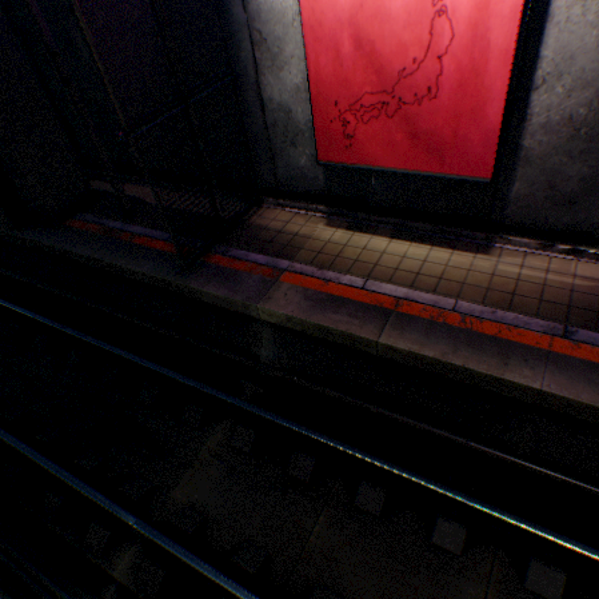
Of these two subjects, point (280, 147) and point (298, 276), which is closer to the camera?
point (298, 276)

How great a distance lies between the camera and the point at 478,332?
5689mm

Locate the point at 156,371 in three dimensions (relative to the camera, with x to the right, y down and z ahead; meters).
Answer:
(-2.47, 1.26, 7.31)

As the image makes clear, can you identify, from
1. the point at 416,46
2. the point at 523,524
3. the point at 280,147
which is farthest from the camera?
the point at 280,147

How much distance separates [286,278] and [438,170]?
9.23 ft

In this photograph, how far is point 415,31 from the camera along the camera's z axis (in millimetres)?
5126

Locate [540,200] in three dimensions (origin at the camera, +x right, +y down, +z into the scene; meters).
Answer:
(3.53, -1.43, 6.32)

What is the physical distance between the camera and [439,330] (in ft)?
19.1

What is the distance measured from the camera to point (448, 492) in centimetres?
505

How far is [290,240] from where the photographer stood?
25.7 feet

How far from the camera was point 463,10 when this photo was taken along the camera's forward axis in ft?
15.7

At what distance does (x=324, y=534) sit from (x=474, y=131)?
5.42m

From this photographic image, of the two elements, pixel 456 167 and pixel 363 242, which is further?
pixel 363 242

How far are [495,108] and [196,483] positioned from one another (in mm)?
6261

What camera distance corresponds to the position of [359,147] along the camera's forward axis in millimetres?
6447

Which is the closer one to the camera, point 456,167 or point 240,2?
point 456,167

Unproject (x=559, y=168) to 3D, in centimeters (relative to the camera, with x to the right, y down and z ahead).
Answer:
(356, -178, 593)

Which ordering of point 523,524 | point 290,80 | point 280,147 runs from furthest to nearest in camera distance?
point 280,147 → point 290,80 → point 523,524

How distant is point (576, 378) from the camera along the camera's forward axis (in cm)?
499

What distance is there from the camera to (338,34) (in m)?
5.57

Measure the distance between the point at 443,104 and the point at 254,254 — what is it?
150 inches

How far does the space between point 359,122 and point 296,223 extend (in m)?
2.49

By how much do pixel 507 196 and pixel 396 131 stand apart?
2.02 metres
